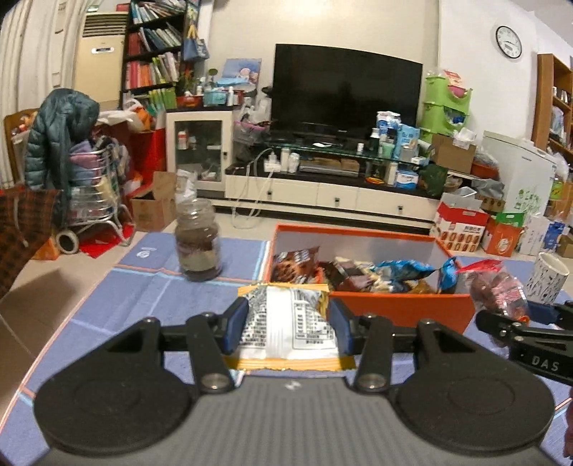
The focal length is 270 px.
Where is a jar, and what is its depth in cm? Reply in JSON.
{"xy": [197, 228], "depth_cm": 40.9}
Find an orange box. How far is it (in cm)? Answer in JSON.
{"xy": [500, 238], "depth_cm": 142.9}
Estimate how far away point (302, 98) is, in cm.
163.1
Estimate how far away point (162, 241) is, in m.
0.545
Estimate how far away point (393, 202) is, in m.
1.558
